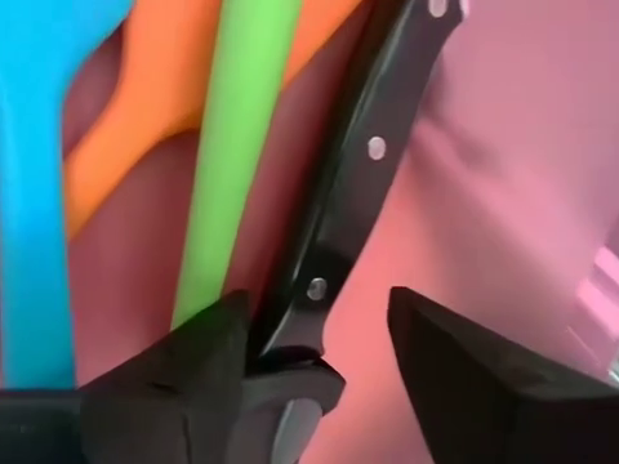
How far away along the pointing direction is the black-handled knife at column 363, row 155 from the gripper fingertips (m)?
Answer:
around 0.015 m
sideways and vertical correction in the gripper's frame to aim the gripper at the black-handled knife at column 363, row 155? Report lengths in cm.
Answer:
1.1 cm right, 3.8 cm up
